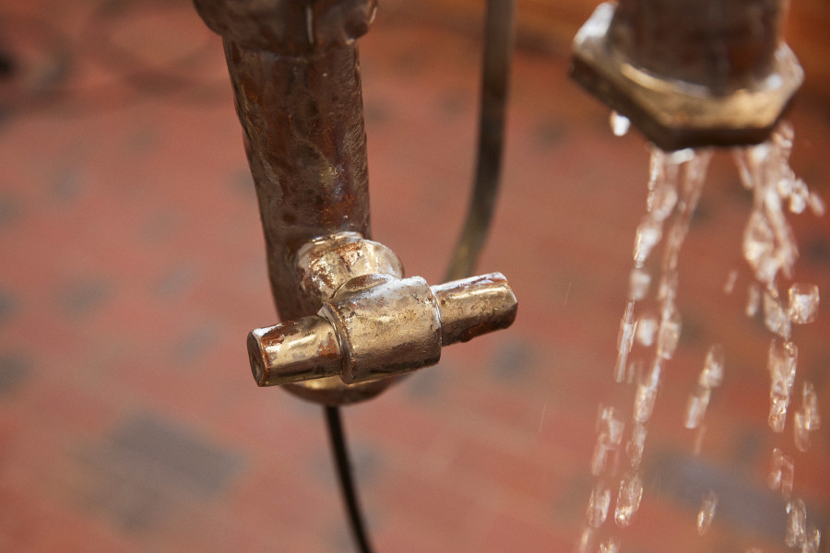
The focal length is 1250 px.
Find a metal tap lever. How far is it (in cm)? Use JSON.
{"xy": [381, 328], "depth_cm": 28.4}
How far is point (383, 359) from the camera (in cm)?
28.5
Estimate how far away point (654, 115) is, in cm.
26.8
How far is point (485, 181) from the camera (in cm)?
40.0
